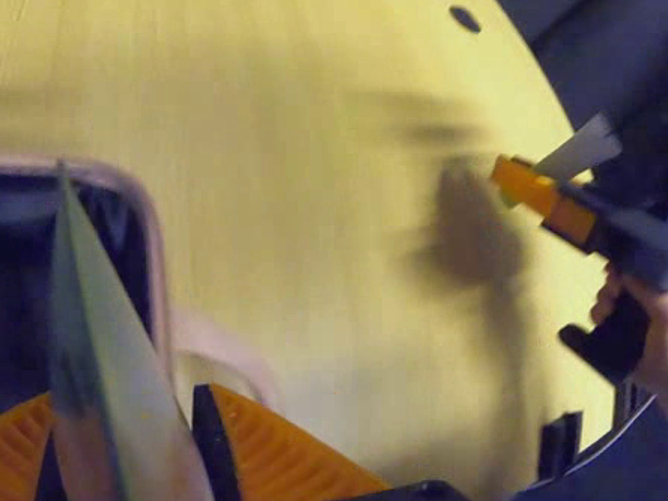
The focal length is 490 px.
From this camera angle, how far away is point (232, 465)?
96 millimetres

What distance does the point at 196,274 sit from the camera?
1.027 feet

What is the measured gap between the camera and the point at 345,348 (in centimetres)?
35.8

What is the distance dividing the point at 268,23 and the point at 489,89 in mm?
314

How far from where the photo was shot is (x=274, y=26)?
41.8cm

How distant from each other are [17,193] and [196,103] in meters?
0.191

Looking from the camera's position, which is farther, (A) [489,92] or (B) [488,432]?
(A) [489,92]

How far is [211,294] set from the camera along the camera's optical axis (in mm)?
315

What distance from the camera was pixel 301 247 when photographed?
1.196 ft

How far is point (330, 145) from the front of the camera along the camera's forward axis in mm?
407

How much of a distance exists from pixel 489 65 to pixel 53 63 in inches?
21.73

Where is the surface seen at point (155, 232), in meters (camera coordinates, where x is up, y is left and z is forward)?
(0.009, 0.087, 0.225)

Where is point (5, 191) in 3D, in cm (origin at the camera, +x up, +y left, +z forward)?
(3.1, 16.6, 20.2)

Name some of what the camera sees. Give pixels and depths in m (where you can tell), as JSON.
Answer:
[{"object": "flat sachet", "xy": [125, 437]}, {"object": "wooden table", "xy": [142, 32], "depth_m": 0.348}]

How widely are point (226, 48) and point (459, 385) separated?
0.395m

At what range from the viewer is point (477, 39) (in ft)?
2.017

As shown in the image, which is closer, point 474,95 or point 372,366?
point 372,366
